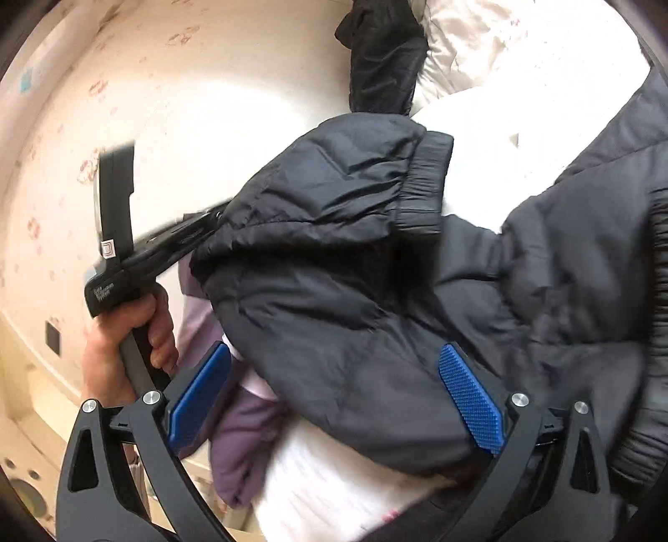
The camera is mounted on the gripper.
* **the surface at column 340, row 277 range from camera (meters):** 0.158
* **the surface at column 169, row 99 depth (from camera) (meters):** 0.492
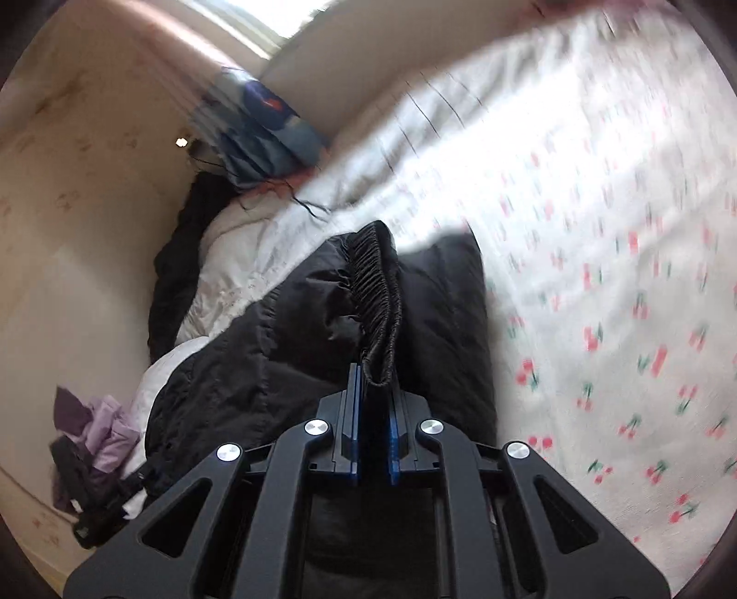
* **the surface at column 427, row 313 range from camera (meters):** 0.161
* **the surface at column 423, row 441 depth (from camera) (meters):** 0.076
